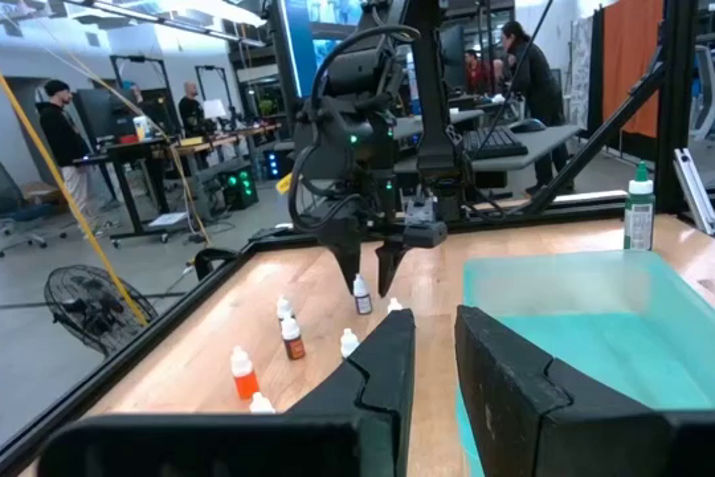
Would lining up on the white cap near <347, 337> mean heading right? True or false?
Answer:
False
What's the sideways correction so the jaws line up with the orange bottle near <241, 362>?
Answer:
145mm left
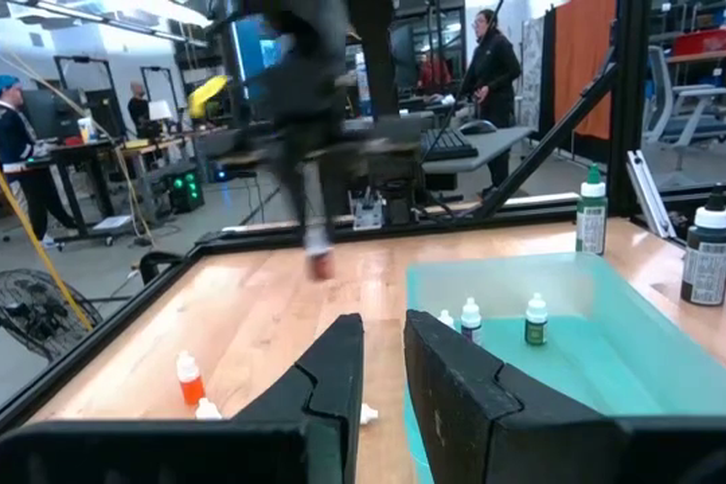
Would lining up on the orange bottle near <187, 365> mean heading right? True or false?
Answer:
False
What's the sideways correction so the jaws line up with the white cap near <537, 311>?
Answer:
170mm right
